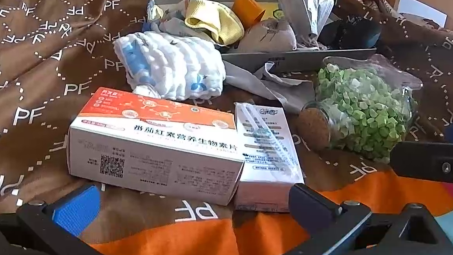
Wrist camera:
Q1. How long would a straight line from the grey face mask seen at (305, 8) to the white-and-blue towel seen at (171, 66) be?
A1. 23.0 centimetres

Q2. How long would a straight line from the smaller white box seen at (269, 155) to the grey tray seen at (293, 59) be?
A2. 20.1 centimetres

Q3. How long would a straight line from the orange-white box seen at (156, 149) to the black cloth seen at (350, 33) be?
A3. 40.9 centimetres

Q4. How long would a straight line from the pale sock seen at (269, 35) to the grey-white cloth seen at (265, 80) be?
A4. 7.5 centimetres

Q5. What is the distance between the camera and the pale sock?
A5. 37.9 centimetres

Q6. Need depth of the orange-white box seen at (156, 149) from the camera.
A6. 20.2 centimetres

